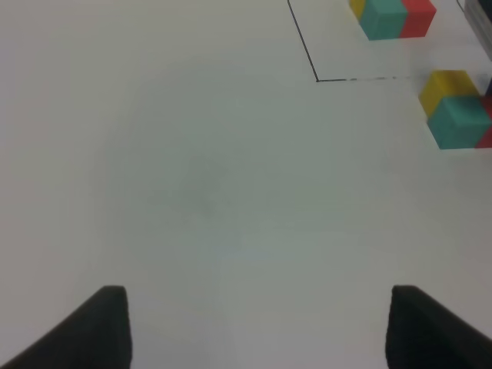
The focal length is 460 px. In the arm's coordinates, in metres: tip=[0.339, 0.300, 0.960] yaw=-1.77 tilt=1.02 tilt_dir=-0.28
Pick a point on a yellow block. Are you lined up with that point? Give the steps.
Yellow block: at (444, 84)
Going straight down, the gripper lands: below the picture
Gap right in the picture ≈ 0.226 m
Gap up in the picture ≈ 0.320 m
Picture right, in the arm's axes = (cos(yaw), sin(yaw)) = (cos(-1.77), sin(-1.77)) = (-0.198, -0.980)
Picture up, in the arm's axes = (-sin(yaw), cos(yaw)) = (0.980, -0.198)
Move = gap right × picture right + gap up × picture up = 0.226 × (-0.198, -0.980) + 0.320 × (0.980, -0.198) = (0.269, -0.285) m
Goal = tip + move = (0.339, 0.300) + (0.269, -0.285) = (0.608, 0.015) m
Distance to move = √(0.269² + (-0.285)²) = 0.392 m
Lined up (within 0.02 m)? 0.392 ≥ 0.02, so no
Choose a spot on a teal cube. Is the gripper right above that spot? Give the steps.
Teal cube: at (460, 121)
Going straight down, the gripper lands: below the picture
Gap right in the picture ≈ 0.228 m
Gap up in the picture ≈ 0.269 m
Picture right, in the arm's axes = (cos(yaw), sin(yaw)) = (cos(-1.77), sin(-1.77)) = (-0.198, -0.980)
Picture up, in the arm's axes = (-sin(yaw), cos(yaw)) = (0.980, -0.198)
Move = gap right × picture right + gap up × picture up = 0.228 × (-0.198, -0.980) + 0.269 × (0.980, -0.198) = (0.218, -0.277) m
Goal = tip + move = (0.339, 0.300) + (0.218, -0.277) = (0.557, 0.023) m
Distance to move = √(0.218² + (-0.277)²) = 0.352 m
Lined up (within 0.02 m)? 0.352 ≥ 0.02, so no
